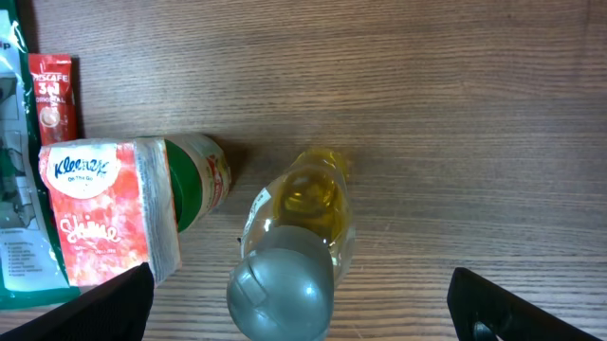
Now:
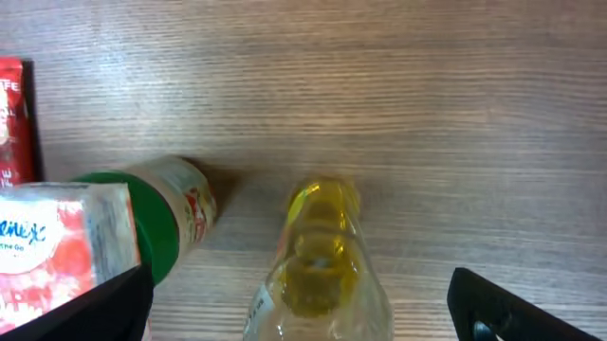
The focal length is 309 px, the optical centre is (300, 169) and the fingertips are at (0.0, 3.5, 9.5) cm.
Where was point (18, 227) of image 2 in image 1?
[89, 163]
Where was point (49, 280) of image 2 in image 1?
[111, 202]
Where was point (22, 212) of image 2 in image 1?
[91, 152]
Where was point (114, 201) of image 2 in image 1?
[155, 148]
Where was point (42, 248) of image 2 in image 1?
[105, 178]
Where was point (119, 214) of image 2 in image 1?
[159, 158]
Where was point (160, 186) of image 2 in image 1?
[187, 149]
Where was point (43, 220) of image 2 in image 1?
[106, 157]
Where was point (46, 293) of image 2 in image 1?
[108, 212]
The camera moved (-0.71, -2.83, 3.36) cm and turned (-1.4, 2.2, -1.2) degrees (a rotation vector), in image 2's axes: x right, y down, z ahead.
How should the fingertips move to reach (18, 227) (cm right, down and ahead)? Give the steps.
Match in image 1: (89, 163)
Lens distortion: small
With the camera's turn undone = (89, 163) rotated by (1.4, -2.2, 1.2) degrees = (71, 150)
Disparity in y = 150 - 227 = -77 px
Pixels from centre = 150 - 169 = -19 px
Depth = (focal length × move down - pixels from centre × move ahead) / disparity = (309 × (-2.83) - (-19) × 3.36) / (-77) = (-874.47 - (-63.84)) / (-77) = -810.63 / (-77) = 10.5 cm
Right of the camera = (x - centre x) × depth / focal length = (18 - 300) × 10.5 / 309 = -9.6 cm
Down from the camera = (y - centre y) × depth / focal length = (227 - 169) × 10.5 / 309 = 2.0 cm
Offset = (right, down, depth) - fingertips = (-9.6, 2.0, 10.5) - (0.0, 3.5, 9.5) = (-9.6, -1.5, 1.0) cm
Between the fingers? no
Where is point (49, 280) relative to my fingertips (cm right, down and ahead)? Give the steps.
Match in image 1: (111, 202)
Lens distortion: small
With the camera's turn undone = (111, 202) rotated by (1.4, -2.2, 1.2) degrees = (94, 191)
Disparity in y = 191 - 280 = -89 px
Pixels from centre = 191 - 169 = 22 px
Depth = (focal length × move down - pixels from centre × move ahead) / disparity = (309 × (-2.83) - 22 × 3.36) / (-89) = (-874.47 - 73.92) / (-89) = -948.39 / (-89) = 10.7 cm
Right of the camera = (x - centre x) × depth / focal length = (49 - 300) × 10.7 / 309 = -8.7 cm
Down from the camera = (y - centre y) × depth / focal length = (280 - 169) × 10.7 / 309 = 3.8 cm
Offset = (right, down, depth) - fingertips = (-8.7, 3.8, 10.7) - (0.0, 3.5, 9.5) = (-8.7, 0.3, 1.2) cm
Between the fingers? no
